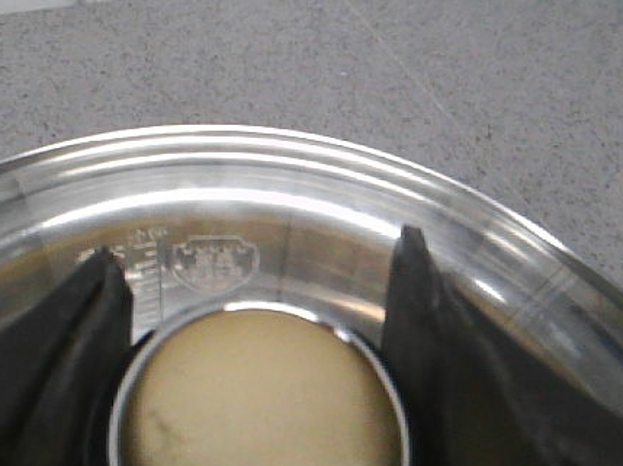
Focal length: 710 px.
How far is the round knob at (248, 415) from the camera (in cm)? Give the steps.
Real size ≈ 4.0 cm
Edge pixels: (112, 415), (405, 415)
Size in pixels = 405 - 112 = 293 px
Distance from the camera = focal length · real size / size in pixels = 710 · 4.0 / 293 = 9.7 cm
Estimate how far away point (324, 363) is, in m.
0.10
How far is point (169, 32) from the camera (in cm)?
49.0
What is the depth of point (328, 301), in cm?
21.9
